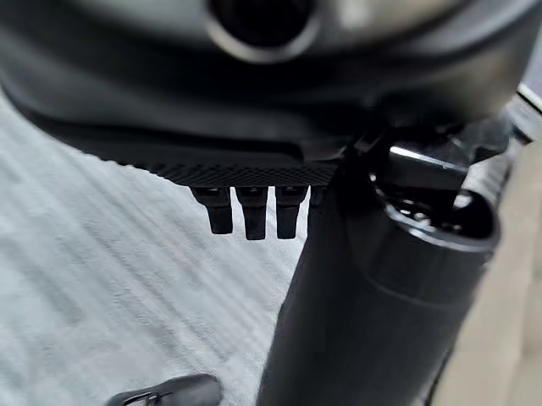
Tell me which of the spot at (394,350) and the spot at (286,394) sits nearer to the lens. the spot at (394,350)
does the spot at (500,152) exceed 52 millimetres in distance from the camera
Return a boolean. true
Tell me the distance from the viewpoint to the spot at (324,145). 63 millimetres
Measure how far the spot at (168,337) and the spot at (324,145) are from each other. 628 millimetres
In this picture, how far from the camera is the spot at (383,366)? 77 millimetres
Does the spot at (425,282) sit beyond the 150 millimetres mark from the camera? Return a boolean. false
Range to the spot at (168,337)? 557 millimetres
